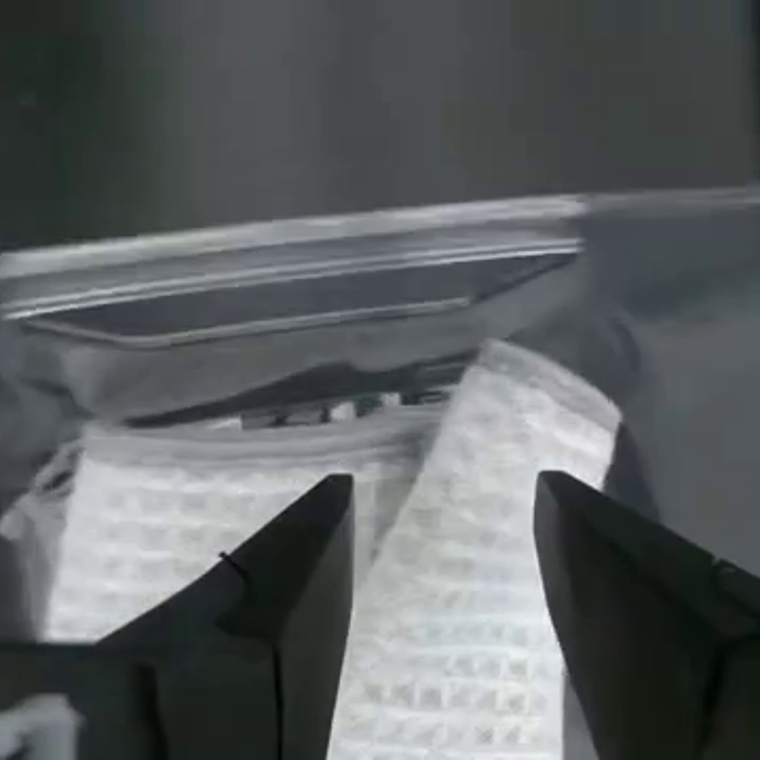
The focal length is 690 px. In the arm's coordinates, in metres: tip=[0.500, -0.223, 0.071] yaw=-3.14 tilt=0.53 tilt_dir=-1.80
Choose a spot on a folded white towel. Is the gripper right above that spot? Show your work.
Folded white towel: pixel (484, 526)
Spot straight below the gripper: (411, 496)
Error right in the picture ≈ 0.015 m
Error up in the picture ≈ -0.006 m
Picture right, in the arm's axes = (cos(yaw), sin(yaw)) = (cos(-3.14), sin(-3.14)) = (-1.000, -0.002)
Picture up, in the arm's axes = (-sin(yaw), cos(yaw)) = (0.002, -1.000)
Move = error right × picture right + error up × picture up = 0.015 × (-1.000, -0.002) + (-0.006) × (0.002, -1.000) = (-0.015, 0.006) m
Target = tip + move = (0.500, -0.223) + (-0.015, 0.006) = (0.485, -0.217) m
Distance to move = √((-0.015)² + 0.006²) = 0.016 m
Lined up (within 0.02 m)? 0.016 < 0.02, so yes
